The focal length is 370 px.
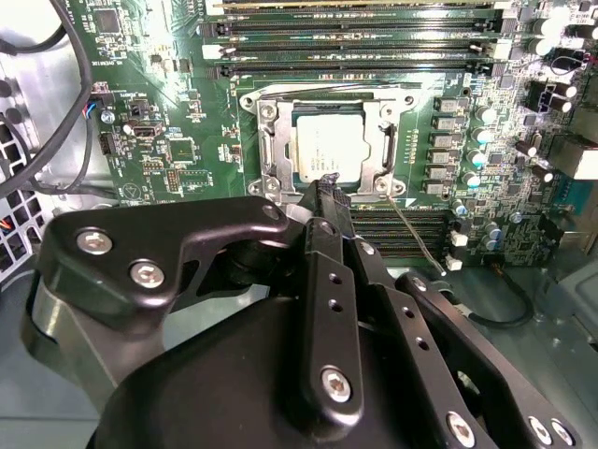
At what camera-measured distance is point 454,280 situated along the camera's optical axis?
26.1 cm

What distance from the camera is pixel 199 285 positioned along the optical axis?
104 millimetres

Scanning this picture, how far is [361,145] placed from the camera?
221mm

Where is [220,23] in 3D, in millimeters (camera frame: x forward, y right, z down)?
(187, -39, -101)

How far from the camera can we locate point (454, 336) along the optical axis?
10.3cm

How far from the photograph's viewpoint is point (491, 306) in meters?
0.237

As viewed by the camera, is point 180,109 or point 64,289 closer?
point 64,289

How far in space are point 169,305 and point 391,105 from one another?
0.181 m

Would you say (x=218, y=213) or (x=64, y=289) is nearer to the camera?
(x=64, y=289)

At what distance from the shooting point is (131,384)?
0.190 ft

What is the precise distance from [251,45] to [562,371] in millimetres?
241

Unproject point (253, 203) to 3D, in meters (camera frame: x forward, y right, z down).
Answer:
(0.113, -0.013, -0.006)

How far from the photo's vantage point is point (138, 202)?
0.837ft

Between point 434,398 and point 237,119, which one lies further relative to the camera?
point 237,119

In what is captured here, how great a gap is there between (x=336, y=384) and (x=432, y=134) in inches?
7.56

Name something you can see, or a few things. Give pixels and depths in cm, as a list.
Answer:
- cpu (334, 149): 22.2 cm

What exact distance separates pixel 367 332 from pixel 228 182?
0.172 metres

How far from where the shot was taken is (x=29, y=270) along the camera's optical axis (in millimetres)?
278
